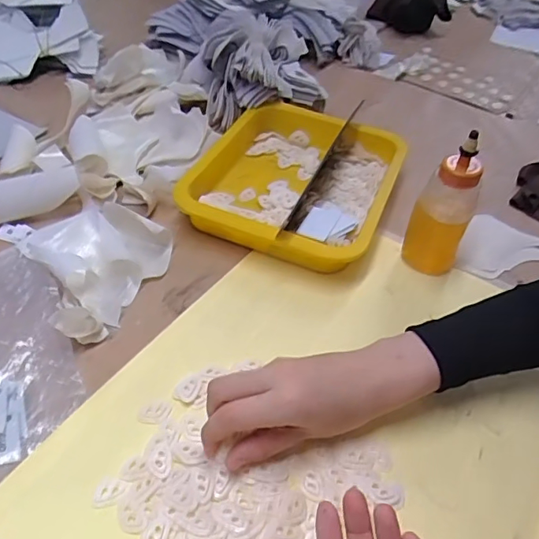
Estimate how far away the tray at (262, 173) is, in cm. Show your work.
Opposite edges: (182, 176), (373, 239)
Physical span ≈ 22.2 cm
Apparent span = √((373 - 182)² + (239 - 176)²) = 201 px
Focal length ≈ 530 px
Distance = focal length × physical span / apparent span = 530 × 22.2 / 201 = 58.5 cm
